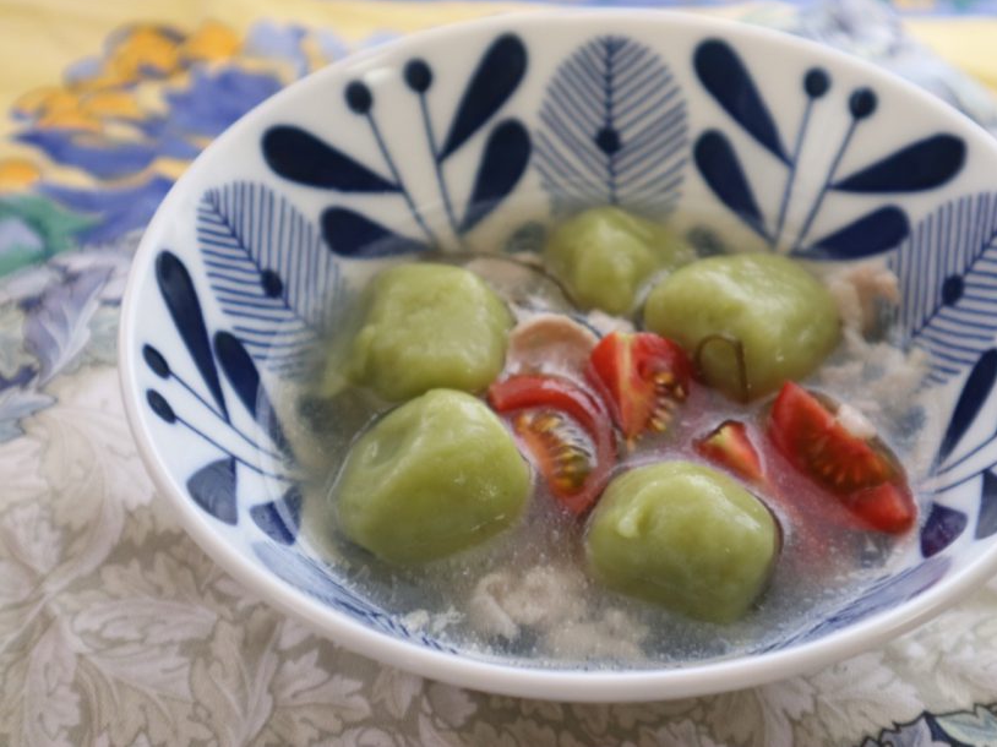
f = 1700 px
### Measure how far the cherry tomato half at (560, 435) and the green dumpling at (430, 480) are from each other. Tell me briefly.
It's about 3.3 centimetres.

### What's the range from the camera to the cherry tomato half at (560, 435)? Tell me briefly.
30.1 centimetres from the camera.

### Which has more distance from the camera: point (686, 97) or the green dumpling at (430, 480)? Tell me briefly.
Point (686, 97) is further.

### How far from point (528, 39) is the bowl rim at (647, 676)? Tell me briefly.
About 15.1 centimetres apart.

